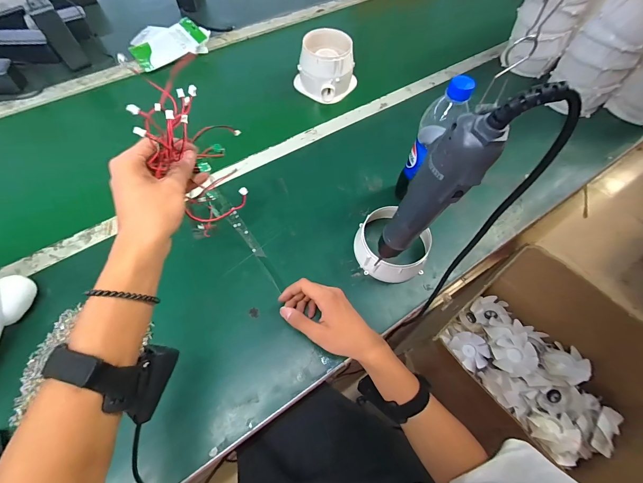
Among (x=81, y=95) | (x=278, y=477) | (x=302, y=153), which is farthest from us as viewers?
(x=81, y=95)

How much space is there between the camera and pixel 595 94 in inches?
25.95

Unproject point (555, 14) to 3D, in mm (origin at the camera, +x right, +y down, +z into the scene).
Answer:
(531, -516, 668)

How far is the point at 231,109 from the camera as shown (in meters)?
0.814

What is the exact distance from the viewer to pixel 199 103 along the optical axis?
79.2 cm

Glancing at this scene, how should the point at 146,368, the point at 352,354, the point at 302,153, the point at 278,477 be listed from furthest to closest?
the point at 302,153, the point at 278,477, the point at 352,354, the point at 146,368

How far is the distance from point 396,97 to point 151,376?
2.440 ft

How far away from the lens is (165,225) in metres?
0.289

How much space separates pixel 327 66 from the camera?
65.7 cm

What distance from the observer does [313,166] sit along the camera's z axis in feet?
2.006

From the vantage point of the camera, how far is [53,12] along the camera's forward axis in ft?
2.075

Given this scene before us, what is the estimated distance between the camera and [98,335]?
246 millimetres

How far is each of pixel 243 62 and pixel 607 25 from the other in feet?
2.688

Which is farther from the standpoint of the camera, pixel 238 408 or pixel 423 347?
pixel 423 347

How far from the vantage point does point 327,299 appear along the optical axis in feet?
1.336

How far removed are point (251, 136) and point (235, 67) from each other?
17.9cm

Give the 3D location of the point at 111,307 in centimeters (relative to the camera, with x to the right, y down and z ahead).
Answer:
(-18.0, 5.6, 25.2)

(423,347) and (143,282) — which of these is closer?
(143,282)

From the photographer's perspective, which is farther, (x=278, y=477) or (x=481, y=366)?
(x=481, y=366)

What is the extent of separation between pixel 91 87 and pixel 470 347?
1.221m

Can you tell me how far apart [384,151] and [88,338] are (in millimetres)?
556

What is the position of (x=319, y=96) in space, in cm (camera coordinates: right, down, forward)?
(-0.5, -35.0, 71.2)

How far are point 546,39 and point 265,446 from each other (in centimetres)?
107.3
